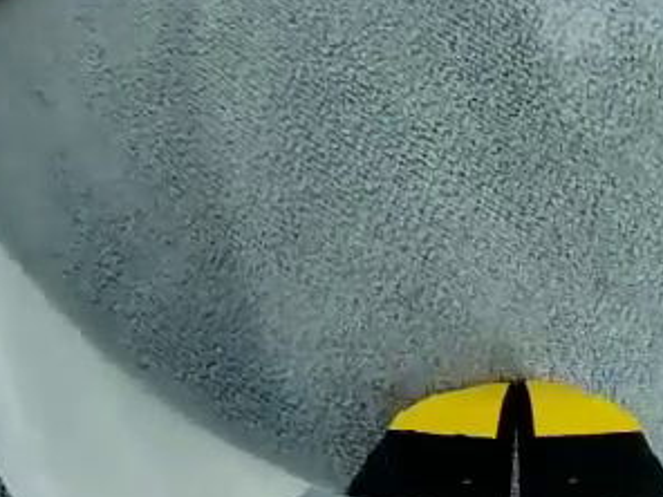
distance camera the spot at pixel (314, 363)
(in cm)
11.4 cm
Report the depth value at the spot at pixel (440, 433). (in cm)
8.4 cm
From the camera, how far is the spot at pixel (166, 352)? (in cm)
11.6 cm
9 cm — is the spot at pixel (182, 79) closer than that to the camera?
no
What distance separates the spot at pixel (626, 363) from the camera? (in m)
0.110 m
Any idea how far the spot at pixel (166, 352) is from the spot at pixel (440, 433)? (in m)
0.070 m
